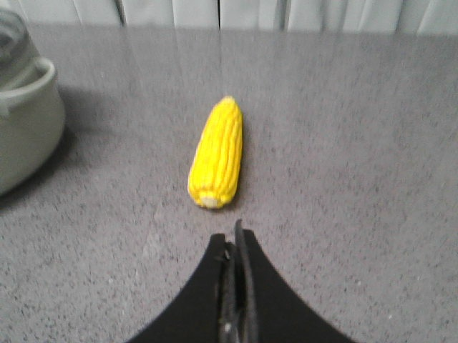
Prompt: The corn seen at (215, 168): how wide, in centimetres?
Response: 4.9 cm

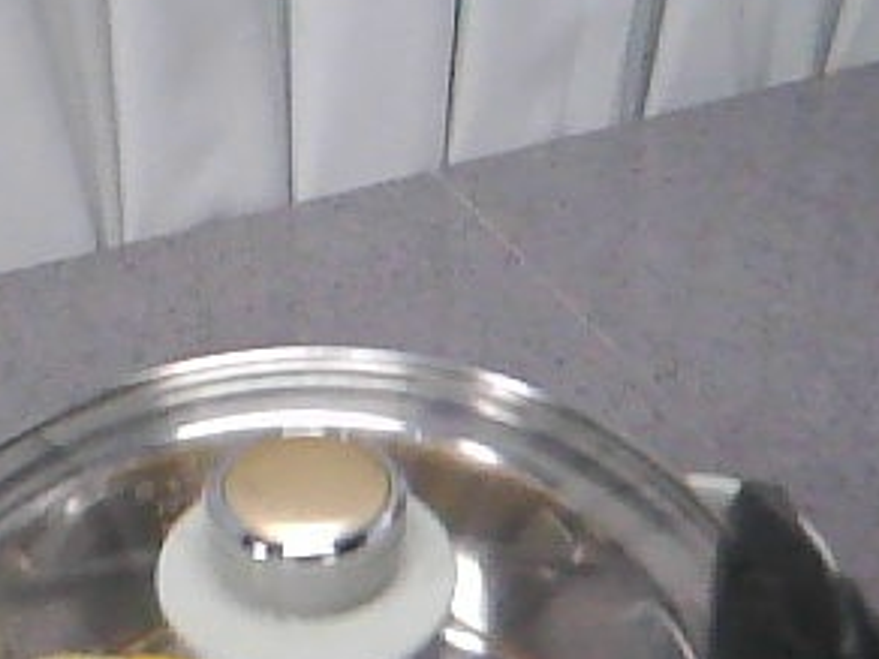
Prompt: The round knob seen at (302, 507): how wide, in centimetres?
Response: 4.1 cm

